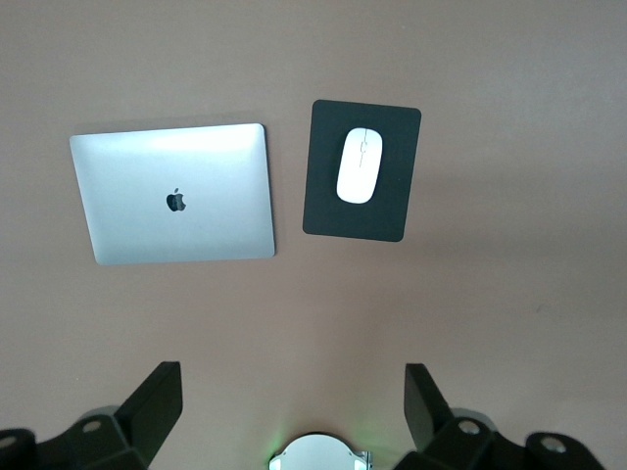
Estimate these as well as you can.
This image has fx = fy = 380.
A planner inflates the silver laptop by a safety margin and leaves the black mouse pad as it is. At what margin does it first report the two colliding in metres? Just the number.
0.048
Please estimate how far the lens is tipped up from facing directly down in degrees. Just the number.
15
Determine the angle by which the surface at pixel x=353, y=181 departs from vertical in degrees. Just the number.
84
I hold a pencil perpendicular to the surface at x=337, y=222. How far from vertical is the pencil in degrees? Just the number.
1
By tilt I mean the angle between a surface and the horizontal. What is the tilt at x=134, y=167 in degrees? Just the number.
2
